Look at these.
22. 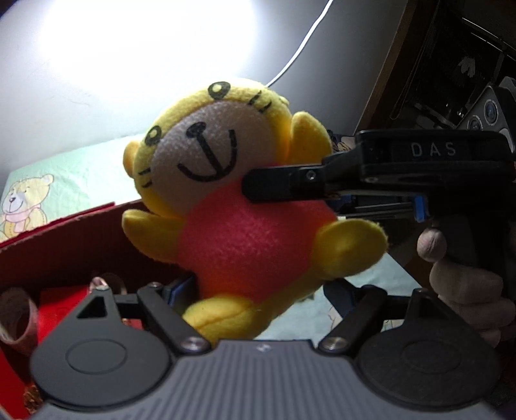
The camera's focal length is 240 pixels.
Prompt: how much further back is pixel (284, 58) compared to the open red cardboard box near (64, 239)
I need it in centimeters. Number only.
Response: 52.3

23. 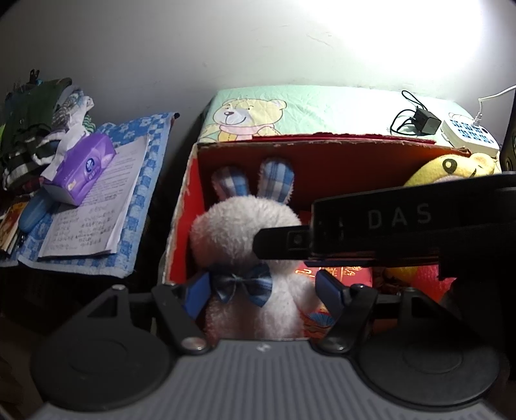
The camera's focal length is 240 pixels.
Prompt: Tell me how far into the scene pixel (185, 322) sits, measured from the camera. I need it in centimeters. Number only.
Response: 7.0

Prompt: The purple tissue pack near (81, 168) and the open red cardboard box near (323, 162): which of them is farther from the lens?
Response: purple tissue pack

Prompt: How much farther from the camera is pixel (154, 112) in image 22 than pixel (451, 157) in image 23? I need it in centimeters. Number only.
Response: 43.0

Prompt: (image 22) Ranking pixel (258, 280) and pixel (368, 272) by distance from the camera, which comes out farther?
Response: pixel (368, 272)

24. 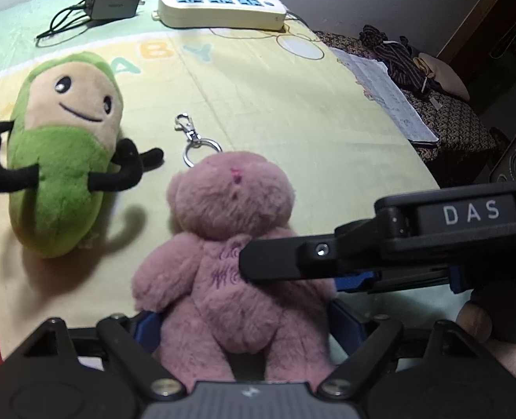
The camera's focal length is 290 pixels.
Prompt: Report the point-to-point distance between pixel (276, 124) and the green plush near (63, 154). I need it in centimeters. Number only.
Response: 17.8

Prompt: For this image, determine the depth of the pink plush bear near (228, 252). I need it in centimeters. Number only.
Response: 13.1

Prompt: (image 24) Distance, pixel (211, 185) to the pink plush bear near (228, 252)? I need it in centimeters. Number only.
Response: 3.2

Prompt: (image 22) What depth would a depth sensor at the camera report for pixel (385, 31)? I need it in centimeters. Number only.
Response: 87.2

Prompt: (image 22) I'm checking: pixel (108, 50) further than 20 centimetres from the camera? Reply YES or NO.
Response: YES

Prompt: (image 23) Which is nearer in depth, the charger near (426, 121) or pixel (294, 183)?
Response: pixel (294, 183)

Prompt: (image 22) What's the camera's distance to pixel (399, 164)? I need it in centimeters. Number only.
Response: 6.9

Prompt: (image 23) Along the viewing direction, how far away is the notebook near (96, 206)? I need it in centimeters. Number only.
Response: 34.7

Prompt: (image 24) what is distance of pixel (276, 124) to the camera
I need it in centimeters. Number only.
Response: 25.0

